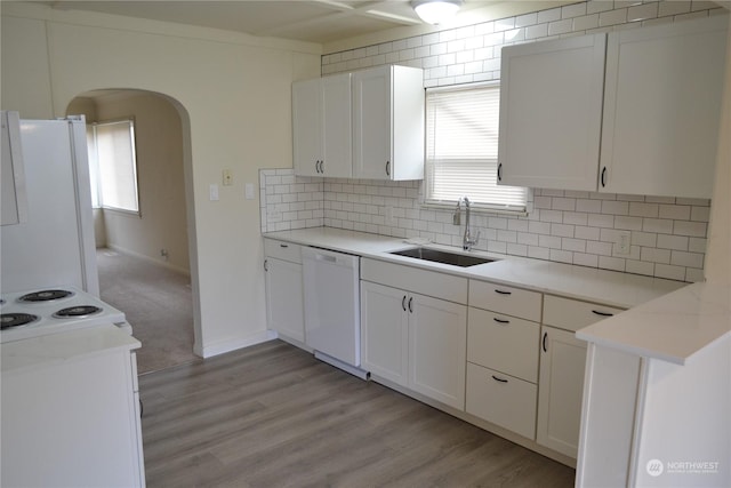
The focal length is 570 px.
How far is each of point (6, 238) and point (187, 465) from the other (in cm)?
142

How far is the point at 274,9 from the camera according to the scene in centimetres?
349

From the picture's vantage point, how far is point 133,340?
2158 millimetres

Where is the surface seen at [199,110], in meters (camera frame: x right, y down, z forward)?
(-1.20, -0.96, 4.08)

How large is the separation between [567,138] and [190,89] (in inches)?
103

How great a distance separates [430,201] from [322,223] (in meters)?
1.23

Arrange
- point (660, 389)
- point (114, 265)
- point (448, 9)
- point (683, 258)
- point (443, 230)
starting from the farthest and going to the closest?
point (114, 265), point (443, 230), point (448, 9), point (683, 258), point (660, 389)

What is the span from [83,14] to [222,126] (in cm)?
112

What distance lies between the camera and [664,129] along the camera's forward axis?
8.18 feet

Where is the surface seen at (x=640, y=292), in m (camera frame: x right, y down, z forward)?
(1.27, 0.22, 2.63)

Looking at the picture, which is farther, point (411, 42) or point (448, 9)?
point (411, 42)

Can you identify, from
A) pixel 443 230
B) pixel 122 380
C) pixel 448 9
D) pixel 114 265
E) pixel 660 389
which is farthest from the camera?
pixel 114 265

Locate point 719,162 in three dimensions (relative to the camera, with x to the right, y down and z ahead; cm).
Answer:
(143, -33, 230)

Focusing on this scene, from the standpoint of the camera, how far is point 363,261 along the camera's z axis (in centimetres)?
369

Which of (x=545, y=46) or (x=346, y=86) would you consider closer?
(x=545, y=46)

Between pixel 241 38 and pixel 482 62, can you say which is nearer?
pixel 482 62

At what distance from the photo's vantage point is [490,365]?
119 inches

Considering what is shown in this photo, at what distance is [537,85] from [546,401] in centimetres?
160

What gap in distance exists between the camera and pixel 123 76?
12.3 feet

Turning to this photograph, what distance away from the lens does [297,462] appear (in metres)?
2.89

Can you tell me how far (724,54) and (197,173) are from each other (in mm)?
3250

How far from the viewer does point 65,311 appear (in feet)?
7.91

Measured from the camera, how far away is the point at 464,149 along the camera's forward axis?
3760 mm
